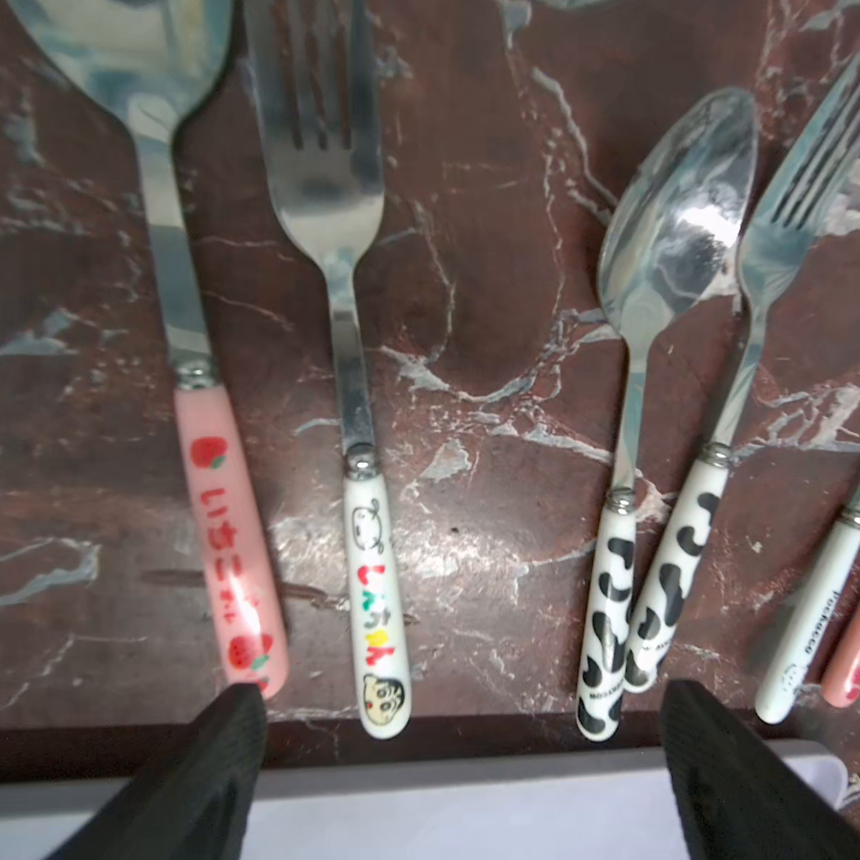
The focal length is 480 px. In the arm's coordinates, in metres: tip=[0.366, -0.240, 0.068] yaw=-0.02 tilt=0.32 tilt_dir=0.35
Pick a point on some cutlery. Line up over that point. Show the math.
Cutlery: pixel (668, 246)
Where the gripper would land: (411, 555)
Gap right in the picture ≈ 0.061 m
Gap up in the picture ≈ 0.077 m
Picture right, in the arm's axes = (cos(yaw), sin(yaw)) = (cos(-0.02), sin(-0.02)) = (1.000, -0.020)
Picture up, in the arm's axes = (-sin(yaw), cos(yaw)) = (0.020, 1.000)
Move = gap right * picture right + gap up * picture up = 0.061 * (1.000, -0.020) + 0.077 * (0.020, 1.000) = (0.063, 0.076) m
New position = tip + move = (0.366, -0.240) + (0.063, 0.076) = (0.429, -0.164) m
Distance to move = sqrt(0.063^2 + 0.076^2) = 0.099 m
Lined up before the move (within 0.02 m)? 0.099 >= 0.02, so no
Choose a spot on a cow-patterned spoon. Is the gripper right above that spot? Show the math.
Cow-patterned spoon: pixel (601, 641)
Where the gripper would land: (411, 555)
Gap right in the picture ≈ 0.058 m
Gap up in the picture ≈ -0.034 m
Picture right, in the arm's axes = (cos(yaw), sin(yaw)) = (cos(-0.02), sin(-0.02)) = (1.000, -0.020)
Picture up, in the arm's axes = (-sin(yaw), cos(yaw)) = (0.020, 1.000)
Move = gap right * picture right + gap up * picture up = 0.058 * (1.000, -0.020) + (-0.034) * (0.020, 1.000) = (0.057, -0.035) m
New position = tip + move = (0.366, -0.240) + (0.057, -0.035) = (0.423, -0.275) m
Distance to move = sqrt(0.057^2 + (-0.035)^2) = 0.067 m
Lined up (within 0.02 m)? 0.067 >= 0.02, so no
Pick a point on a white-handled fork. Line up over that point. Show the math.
White-handled fork: pixel (378, 610)
Where the gripper would land: (411, 555)
Gap right in the picture ≈ -0.012 m
Gap up in the picture ≈ -0.006 m
Picture right, in the arm's axes = (cos(yaw), sin(yaw)) = (cos(-0.02), sin(-0.02)) = (1.000, -0.020)
Picture up, in the arm's axes = (-sin(yaw), cos(yaw)) = (0.020, 1.000)
Move = gap right * picture right + gap up * picture up = -0.012 * (1.000, -0.020) + (-0.006) * (0.020, 1.000) = (-0.012, -0.006) m
New position = tip + move = (0.366, -0.240) + (-0.012, -0.006) = (0.354, -0.246) m
Distance to move = sqrt((-0.012)^2 + (-0.006)^2) = 0.013 m
Lined up before the move (within 0.02 m)? 0.013 < 0.02, so yes
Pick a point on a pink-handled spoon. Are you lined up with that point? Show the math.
Pink-handled spoon: pixel (229, 551)
Where the gripper would land: (411, 555)
Gap right in the picture ≈ -0.044 m
Gap up in the picture ≈ 0.017 m
Picture right, in the arm's axes = (cos(yaw), sin(yaw)) = (cos(-0.02), sin(-0.02)) = (1.000, -0.020)
Picture up, in the arm's axes = (-sin(yaw), cos(yaw)) = (0.020, 1.000)
Move = gap right * picture right + gap up * picture up = -0.044 * (1.000, -0.020) + 0.017 * (0.020, 1.000) = (-0.044, 0.018) m
New position = tip + move = (0.366, -0.240) + (-0.044, 0.018) = (0.322, -0.222) m
Distance to move = sqrt((-0.044)^2 + 0.018^2) = 0.048 m
Lined up (within 0.02 m)? 0.048 >= 0.02, so no
